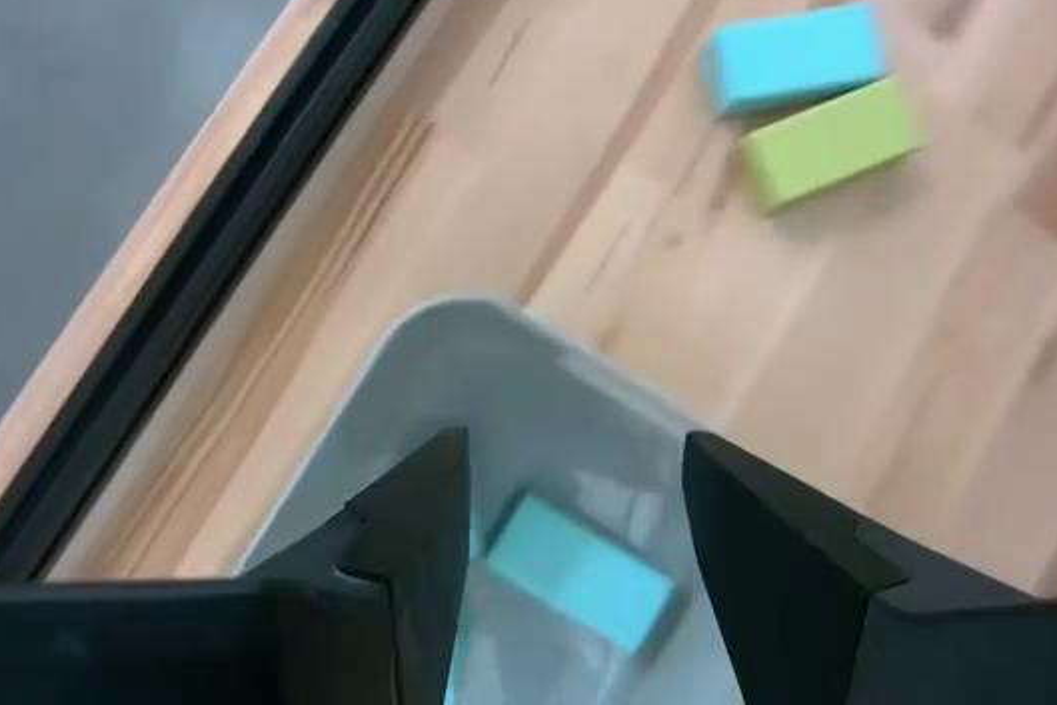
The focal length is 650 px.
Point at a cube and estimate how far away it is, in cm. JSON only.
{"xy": [554, 558], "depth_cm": 22.5}
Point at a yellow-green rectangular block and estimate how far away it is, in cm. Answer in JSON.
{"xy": [856, 132], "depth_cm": 23.9}
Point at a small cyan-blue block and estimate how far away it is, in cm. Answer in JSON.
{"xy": [788, 58], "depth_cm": 24.0}
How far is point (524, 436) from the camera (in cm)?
23.8
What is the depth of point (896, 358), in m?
0.25
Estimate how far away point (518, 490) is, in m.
0.24
